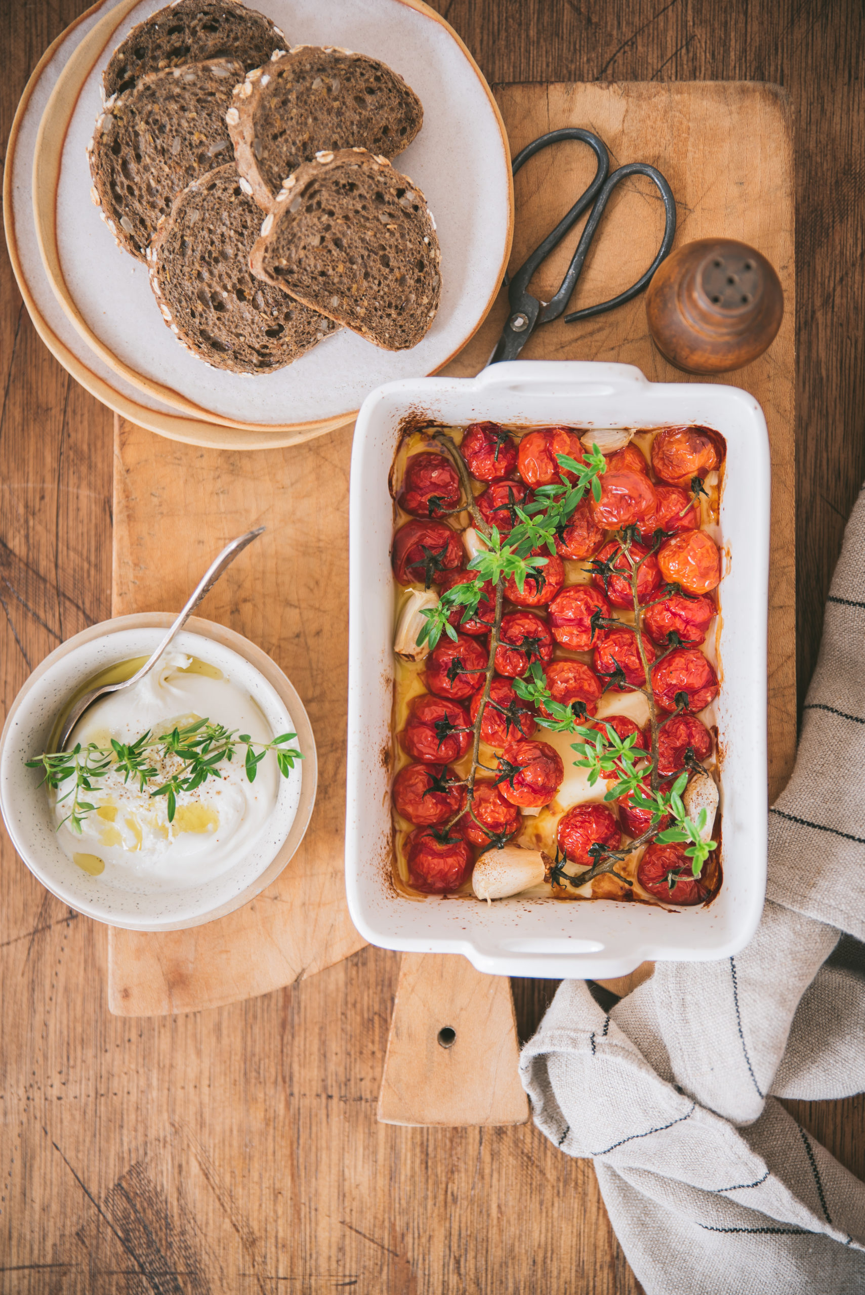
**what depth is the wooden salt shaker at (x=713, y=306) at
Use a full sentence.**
Relative to the camera, the wooden salt shaker at (x=713, y=306) sits at a depth of 34.1 cm.

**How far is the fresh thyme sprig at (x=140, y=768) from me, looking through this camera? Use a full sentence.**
From the viewpoint of this photo, the fresh thyme sprig at (x=140, y=768) is 36.8 cm away.

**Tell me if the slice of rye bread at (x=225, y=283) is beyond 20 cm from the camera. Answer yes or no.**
yes

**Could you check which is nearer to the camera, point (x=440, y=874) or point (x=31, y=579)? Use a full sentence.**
Between point (x=440, y=874) and point (x=31, y=579), the one that comes first in depth is point (x=440, y=874).

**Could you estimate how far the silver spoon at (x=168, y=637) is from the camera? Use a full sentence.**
In camera coordinates, the silver spoon at (x=168, y=637) has a depth of 36.9 cm.

